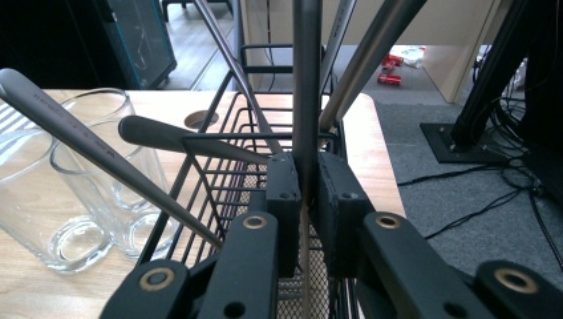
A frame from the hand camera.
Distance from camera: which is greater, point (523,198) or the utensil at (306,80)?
point (523,198)
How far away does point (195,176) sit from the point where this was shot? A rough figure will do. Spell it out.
thirty-three centimetres
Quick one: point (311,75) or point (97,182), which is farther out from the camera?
point (97,182)
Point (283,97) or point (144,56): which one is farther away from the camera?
point (144,56)
